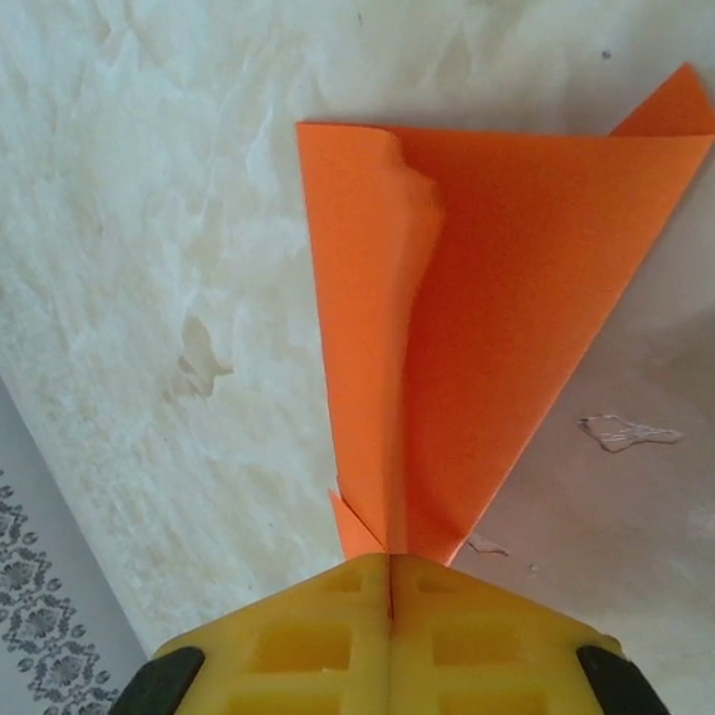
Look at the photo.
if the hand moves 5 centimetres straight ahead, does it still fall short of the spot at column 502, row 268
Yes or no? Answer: no
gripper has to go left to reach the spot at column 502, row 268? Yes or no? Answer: no
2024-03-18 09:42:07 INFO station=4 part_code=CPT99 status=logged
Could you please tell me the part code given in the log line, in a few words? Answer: CPT99
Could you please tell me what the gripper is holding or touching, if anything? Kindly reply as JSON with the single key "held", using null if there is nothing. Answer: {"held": "folded orange paper"}
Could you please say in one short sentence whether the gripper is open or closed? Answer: The gripper is closed.
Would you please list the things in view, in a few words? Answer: Folded orange paper, yellow gripper fingers, marbled surface, patterned border
